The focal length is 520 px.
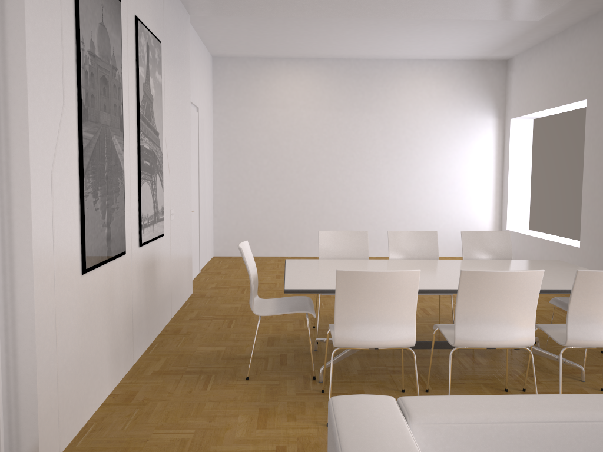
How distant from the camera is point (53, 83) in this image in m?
2.60

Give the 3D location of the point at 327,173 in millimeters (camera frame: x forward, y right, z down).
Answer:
(9279, 466, -742)

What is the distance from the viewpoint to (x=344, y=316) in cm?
300

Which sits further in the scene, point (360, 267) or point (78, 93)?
point (360, 267)

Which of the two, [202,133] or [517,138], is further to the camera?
[517,138]

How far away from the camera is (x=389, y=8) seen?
5852 mm

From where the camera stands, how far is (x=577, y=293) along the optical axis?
118 inches

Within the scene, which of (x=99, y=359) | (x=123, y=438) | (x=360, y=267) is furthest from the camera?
(x=360, y=267)

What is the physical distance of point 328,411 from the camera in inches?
54.3

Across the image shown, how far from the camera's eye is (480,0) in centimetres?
556

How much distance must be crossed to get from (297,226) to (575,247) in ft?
14.5

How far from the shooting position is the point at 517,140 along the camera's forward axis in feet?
29.8

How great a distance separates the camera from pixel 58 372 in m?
2.67

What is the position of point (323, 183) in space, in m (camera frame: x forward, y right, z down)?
(9.29, 0.39, -0.57)

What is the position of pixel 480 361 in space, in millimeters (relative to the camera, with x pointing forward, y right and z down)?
(4095, 1406, 1150)

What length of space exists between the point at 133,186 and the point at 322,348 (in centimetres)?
202

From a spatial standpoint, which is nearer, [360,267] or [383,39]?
[360,267]

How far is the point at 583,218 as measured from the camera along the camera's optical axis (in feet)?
22.3

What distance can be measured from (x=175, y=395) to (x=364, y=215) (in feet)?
20.8

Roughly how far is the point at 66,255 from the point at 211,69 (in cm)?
685

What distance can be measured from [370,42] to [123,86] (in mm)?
5175

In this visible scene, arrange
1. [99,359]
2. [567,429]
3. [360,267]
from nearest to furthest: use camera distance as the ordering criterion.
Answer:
[567,429], [99,359], [360,267]

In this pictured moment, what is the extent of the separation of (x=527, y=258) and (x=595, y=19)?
366 centimetres
